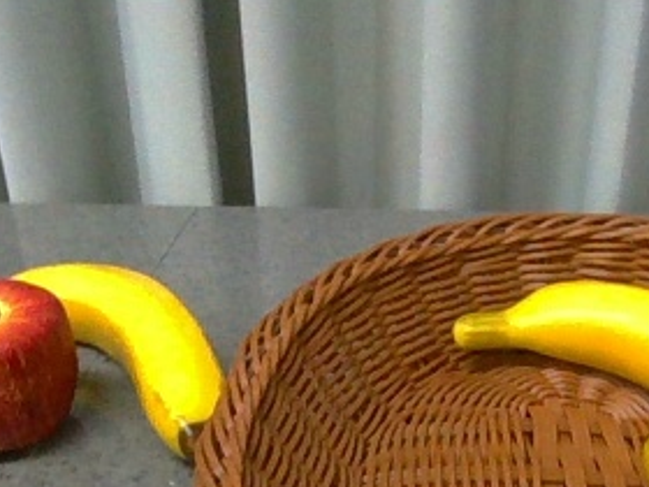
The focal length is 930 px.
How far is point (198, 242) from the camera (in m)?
0.584
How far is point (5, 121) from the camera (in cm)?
62.4
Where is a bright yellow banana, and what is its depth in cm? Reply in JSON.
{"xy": [126, 311], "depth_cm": 41.8}
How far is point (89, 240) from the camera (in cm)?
58.5
